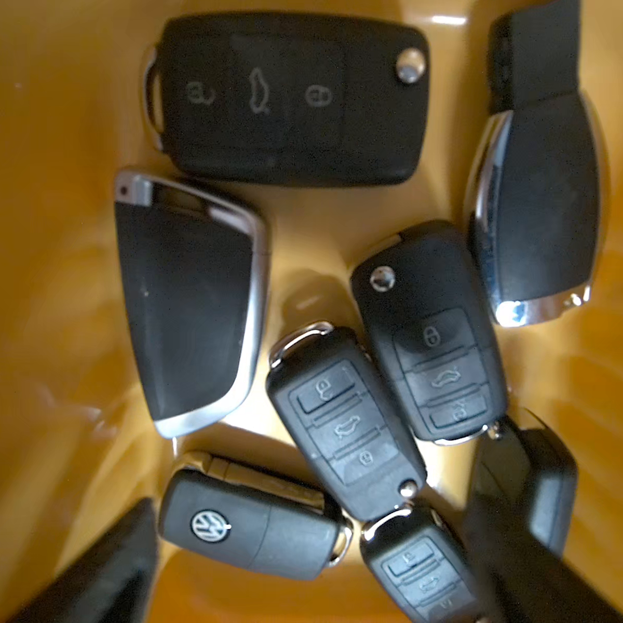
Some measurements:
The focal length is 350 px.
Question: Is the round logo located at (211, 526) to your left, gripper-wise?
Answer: yes

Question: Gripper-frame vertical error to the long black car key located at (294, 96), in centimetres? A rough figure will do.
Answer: up by 9cm

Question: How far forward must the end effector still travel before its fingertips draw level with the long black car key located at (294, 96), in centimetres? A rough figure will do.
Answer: 3cm

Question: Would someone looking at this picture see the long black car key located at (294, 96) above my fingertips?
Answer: yes

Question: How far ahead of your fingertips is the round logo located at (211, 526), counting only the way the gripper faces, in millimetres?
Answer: 15mm

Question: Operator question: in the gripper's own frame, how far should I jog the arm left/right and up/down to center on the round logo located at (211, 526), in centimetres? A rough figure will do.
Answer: left by 3cm; down by 3cm

